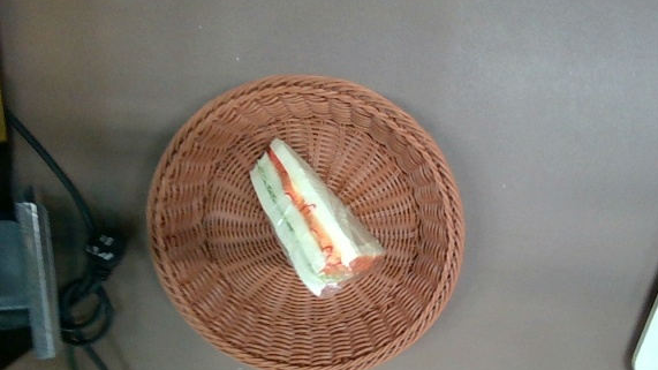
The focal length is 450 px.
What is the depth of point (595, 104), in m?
0.434
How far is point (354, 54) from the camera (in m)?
0.421
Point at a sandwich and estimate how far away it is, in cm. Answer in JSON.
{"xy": [312, 218], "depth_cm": 37.2}
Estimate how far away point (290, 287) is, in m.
0.460
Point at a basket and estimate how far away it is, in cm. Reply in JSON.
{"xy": [196, 308], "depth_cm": 42.9}
